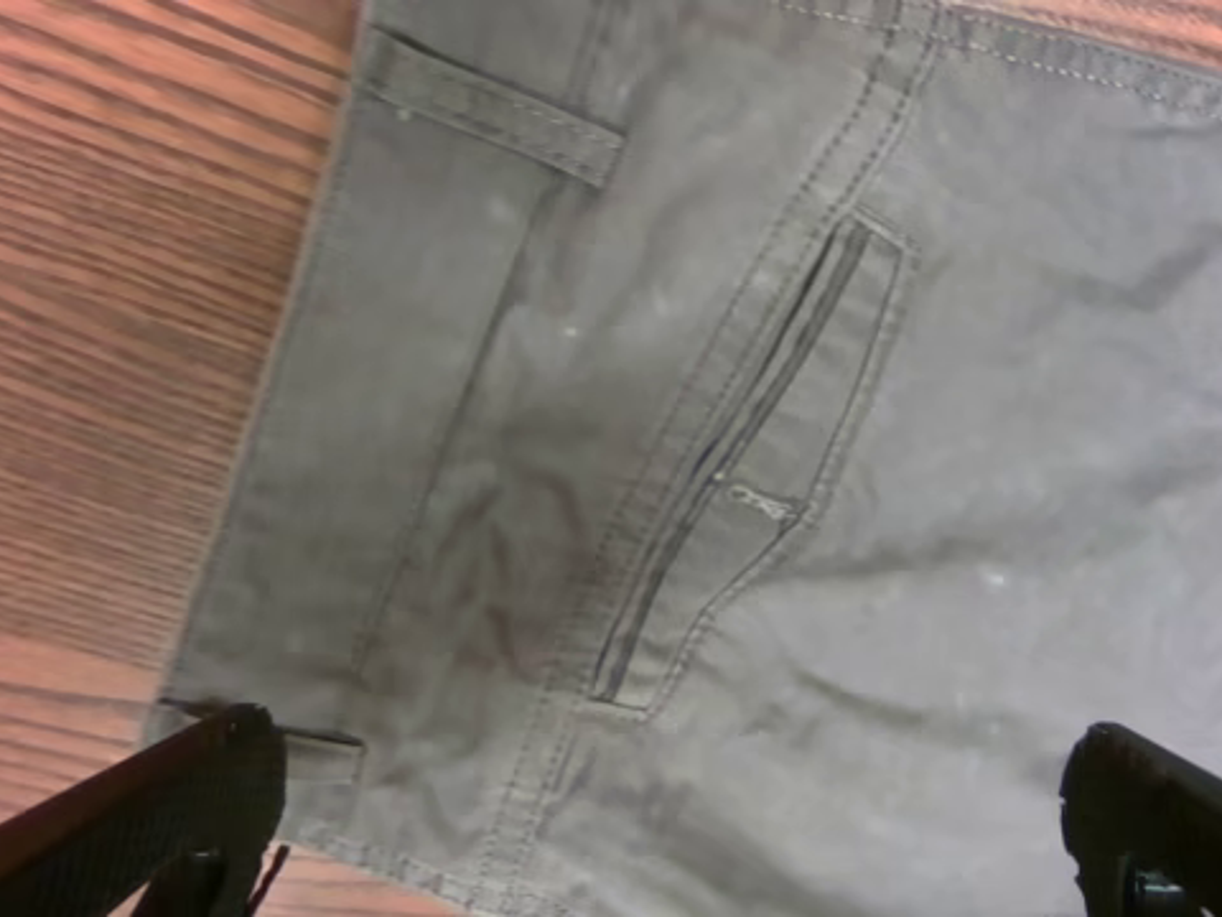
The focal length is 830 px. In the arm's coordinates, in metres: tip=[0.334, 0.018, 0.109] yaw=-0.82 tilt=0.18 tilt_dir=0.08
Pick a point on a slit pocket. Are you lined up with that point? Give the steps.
Slit pocket: at (739, 472)
Going straight down, the gripper lands at: (622, 449)
Gap right in the image ≈ 0.030 m
Gap up in the image ≈ -0.007 m
Image right, in the arm's axes = (cos(yaw), sin(yaw)) = (cos(-0.82), sin(-0.82)) = (0.682, -0.731)
Image up, in the arm's axes = (-sin(yaw), cos(yaw)) = (0.731, 0.682)
Move = gap right · image right + gap up · image up = 0.030 · (0.682, -0.731) + (-0.007) · (0.731, 0.682) = (0.015, -0.027) m
New position = tip + move = (0.334, 0.018) + (0.015, -0.027) = (0.349, -0.009) m
Length of the move = √(0.015² + (-0.027)²) = 0.031 m
Lined up (within 0.02 m)? 0.031 ≥ 0.02, so no
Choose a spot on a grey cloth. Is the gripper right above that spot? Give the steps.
Grey cloth: at (1060, 459)
Going straight down, the gripper lands at: (622, 449)
Gap right in the image ≈ 0.118 m
Gap up in the image ≈ -0.007 m
Image right, in the arm's axes = (cos(yaw), sin(yaw)) = (cos(-0.82), sin(-0.82)) = (0.682, -0.731)
Image up, in the arm's axes = (-sin(yaw), cos(yaw)) = (0.731, 0.682)
Move = gap right · image right + gap up · image up = 0.118 · (0.682, -0.731) + (-0.007) · (0.731, 0.682) = (0.075, -0.091) m
New position = tip + move = (0.334, 0.018) + (0.075, -0.091) = (0.409, -0.073) m
Length of the move = √(0.075² + (-0.091)²) = 0.118 m
Lined up (within 0.02 m)? 0.118 ≥ 0.02, so no
